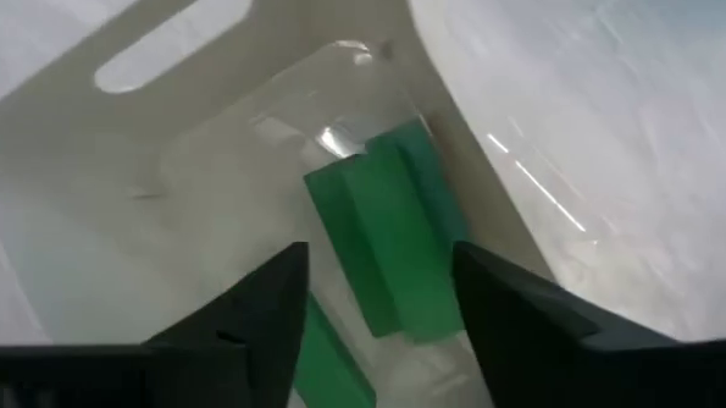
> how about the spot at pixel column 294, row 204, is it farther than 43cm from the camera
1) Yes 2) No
2
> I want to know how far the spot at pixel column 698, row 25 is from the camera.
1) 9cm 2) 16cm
2
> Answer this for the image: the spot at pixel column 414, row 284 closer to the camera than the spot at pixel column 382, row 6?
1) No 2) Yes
2
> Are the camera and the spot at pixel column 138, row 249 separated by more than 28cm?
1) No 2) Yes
1
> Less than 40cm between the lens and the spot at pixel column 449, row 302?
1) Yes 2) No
1
